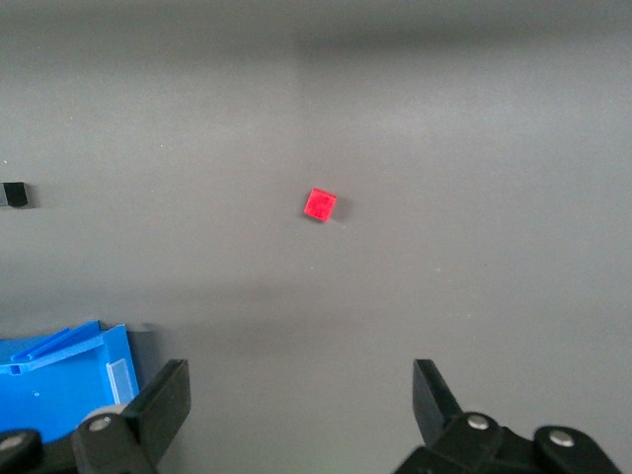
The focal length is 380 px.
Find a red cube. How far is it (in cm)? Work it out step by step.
Pixel: (321, 201)
Edge pixels: (315, 217), (324, 192)
Apparent span = √((324 − 315)² + (217 − 192)²) = 27 px
Physical span ≈ 3.8 cm
Distance = focal length × physical span / apparent span = 380 × 3.8 / 27 = 53.5 cm
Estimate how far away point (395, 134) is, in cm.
54.0
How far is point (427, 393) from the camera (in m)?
0.126
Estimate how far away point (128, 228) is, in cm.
59.6
